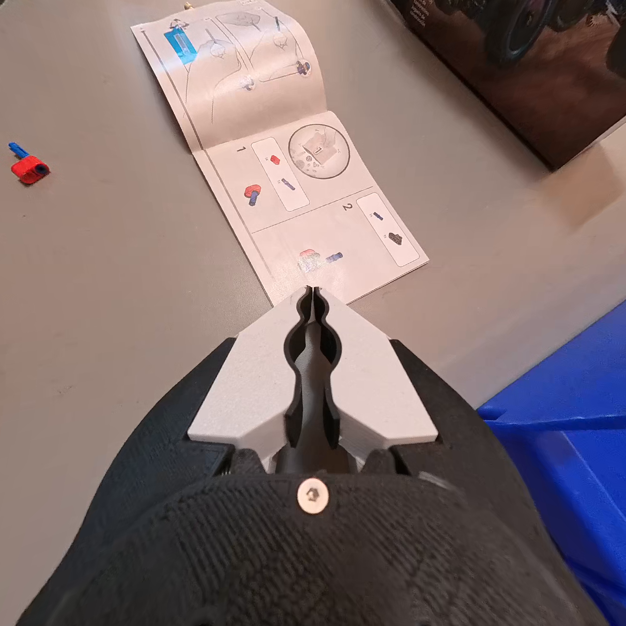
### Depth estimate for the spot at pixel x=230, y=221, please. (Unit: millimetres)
Approximately 162 mm

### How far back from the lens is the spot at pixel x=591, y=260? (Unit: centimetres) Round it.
Approximately 19 cm

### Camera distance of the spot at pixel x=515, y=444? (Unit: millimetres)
Approximately 104 mm

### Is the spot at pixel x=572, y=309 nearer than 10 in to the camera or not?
Yes

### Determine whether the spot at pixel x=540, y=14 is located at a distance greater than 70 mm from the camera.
Yes

